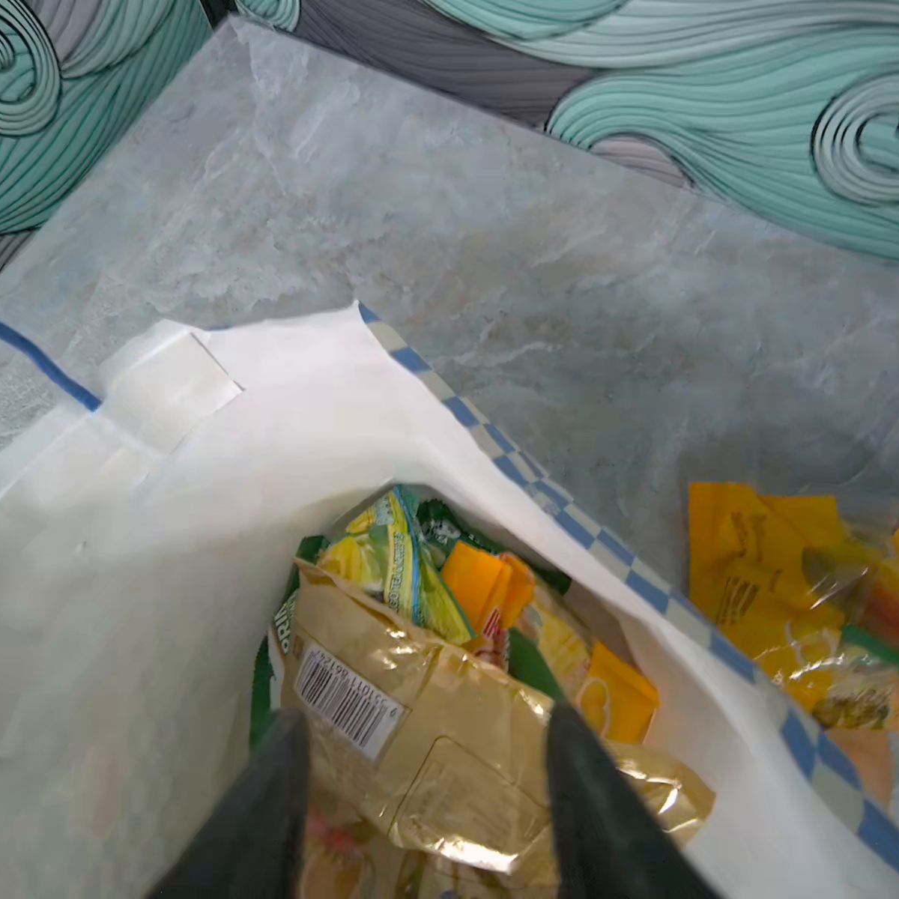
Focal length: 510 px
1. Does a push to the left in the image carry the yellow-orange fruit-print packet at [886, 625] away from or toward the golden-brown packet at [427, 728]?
toward
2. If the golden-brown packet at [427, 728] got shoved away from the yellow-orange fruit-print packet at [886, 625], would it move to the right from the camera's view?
no
